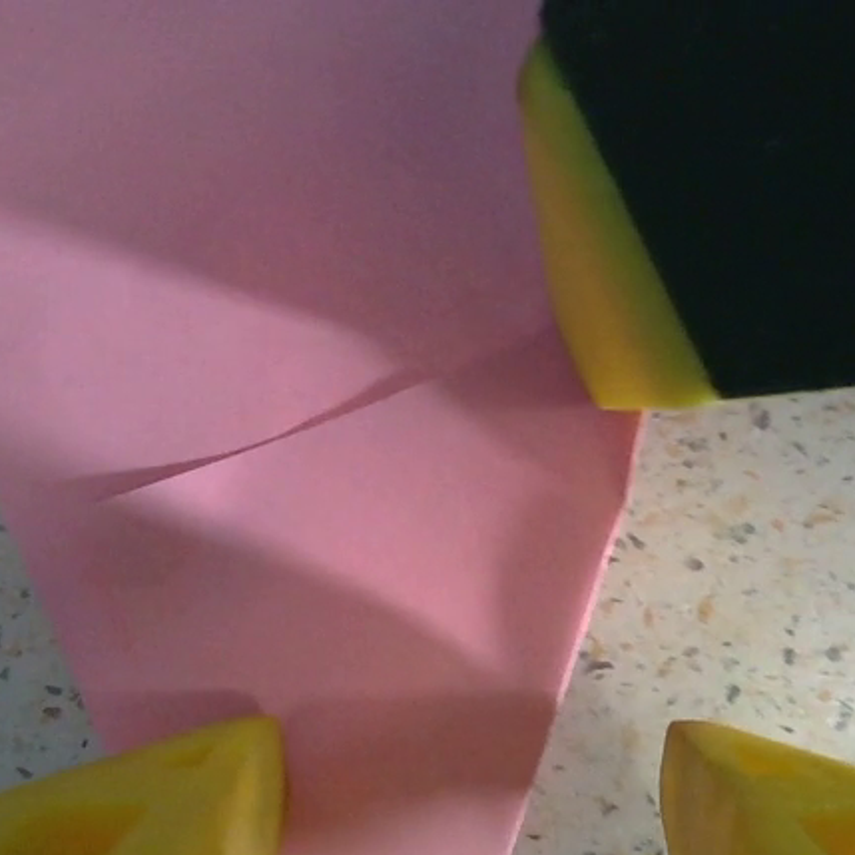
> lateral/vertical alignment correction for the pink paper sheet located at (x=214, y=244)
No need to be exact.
4 cm to the left, 5 cm up
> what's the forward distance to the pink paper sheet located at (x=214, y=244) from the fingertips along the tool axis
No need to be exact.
6 cm
